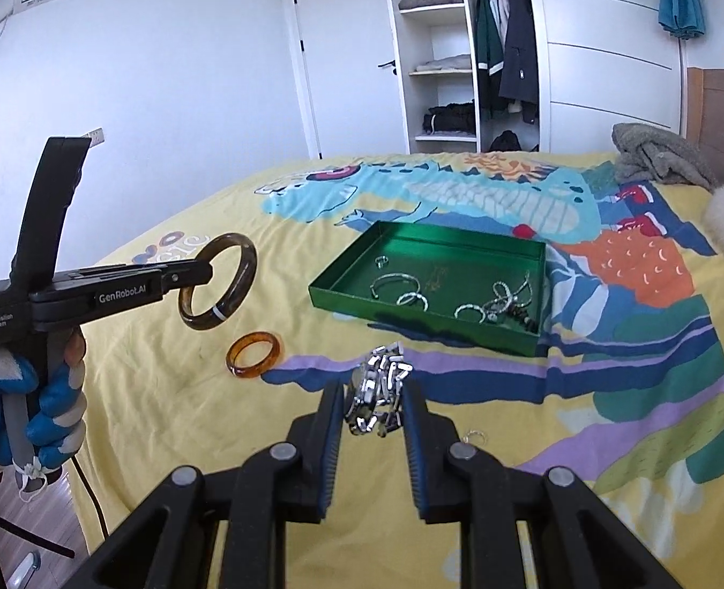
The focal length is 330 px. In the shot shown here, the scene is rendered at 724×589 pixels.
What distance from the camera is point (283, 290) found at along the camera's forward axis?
0.506 m

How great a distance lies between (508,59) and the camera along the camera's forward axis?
1.143m

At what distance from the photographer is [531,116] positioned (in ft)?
4.587

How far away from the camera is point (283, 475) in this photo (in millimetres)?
70

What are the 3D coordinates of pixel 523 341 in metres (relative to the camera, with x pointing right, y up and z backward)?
(0.175, -0.051, -0.326)

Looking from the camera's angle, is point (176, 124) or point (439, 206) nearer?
point (439, 206)

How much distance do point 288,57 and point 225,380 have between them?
273.4 centimetres

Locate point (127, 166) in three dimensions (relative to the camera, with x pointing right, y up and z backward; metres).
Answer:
(-1.305, 0.716, -1.383)

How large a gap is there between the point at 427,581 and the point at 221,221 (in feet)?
3.026

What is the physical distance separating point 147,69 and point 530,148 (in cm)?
228.0

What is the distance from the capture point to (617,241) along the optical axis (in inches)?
17.87

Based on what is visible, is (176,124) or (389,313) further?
(176,124)

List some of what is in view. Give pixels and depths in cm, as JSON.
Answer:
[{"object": "green tray", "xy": [345, 267], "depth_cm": 51.7}, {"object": "metal watch", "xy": [378, 387], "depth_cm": 12.2}]

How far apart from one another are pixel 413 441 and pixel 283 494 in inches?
1.54

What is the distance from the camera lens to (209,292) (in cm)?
54.6

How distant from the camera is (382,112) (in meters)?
2.151

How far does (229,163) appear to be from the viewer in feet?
6.592

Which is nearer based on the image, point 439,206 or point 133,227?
point 439,206
